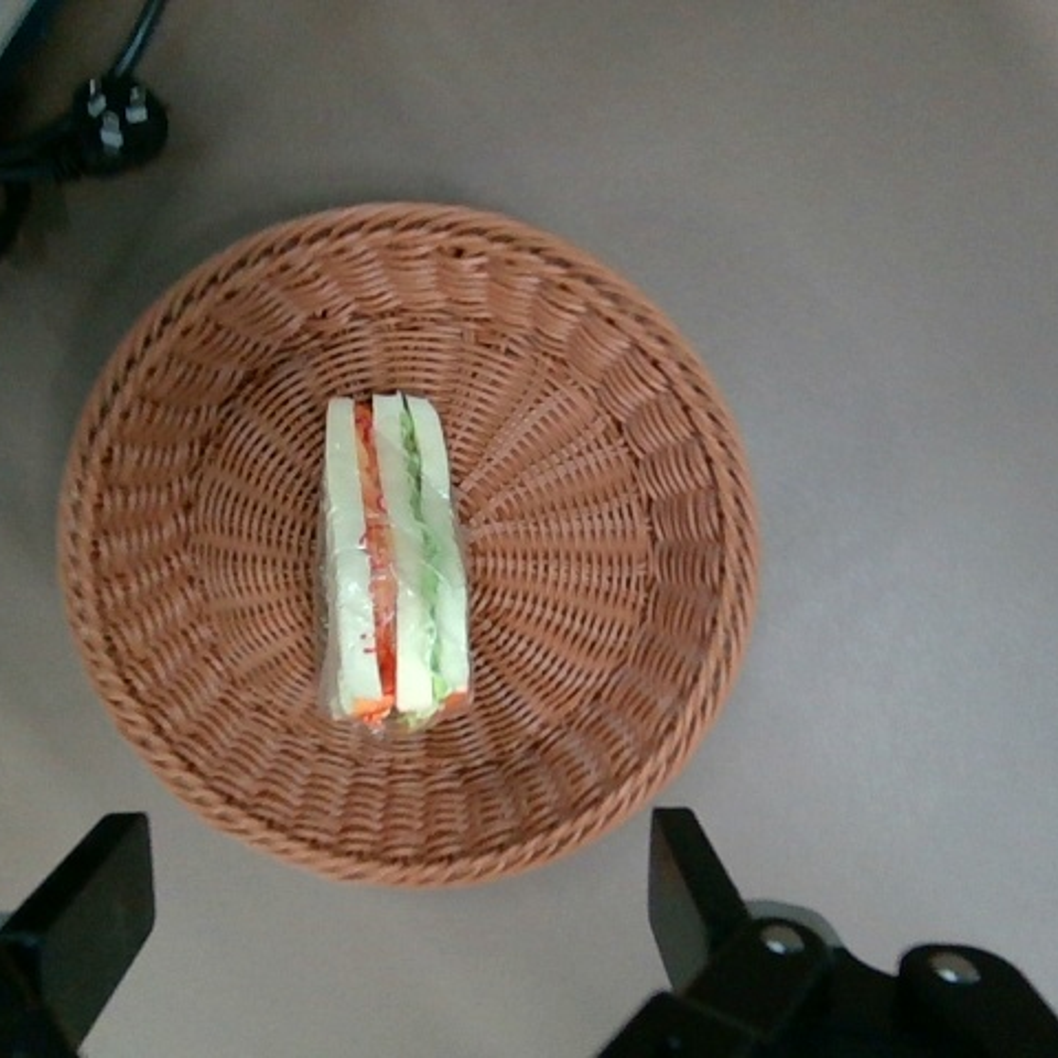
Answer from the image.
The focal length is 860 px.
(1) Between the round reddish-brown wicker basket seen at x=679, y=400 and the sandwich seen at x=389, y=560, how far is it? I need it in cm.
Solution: 13cm
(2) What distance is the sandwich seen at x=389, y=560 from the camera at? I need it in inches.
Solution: 13in
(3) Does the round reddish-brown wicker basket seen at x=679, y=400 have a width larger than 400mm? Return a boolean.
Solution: false
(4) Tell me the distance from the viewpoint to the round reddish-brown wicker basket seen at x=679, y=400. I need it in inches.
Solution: 14in
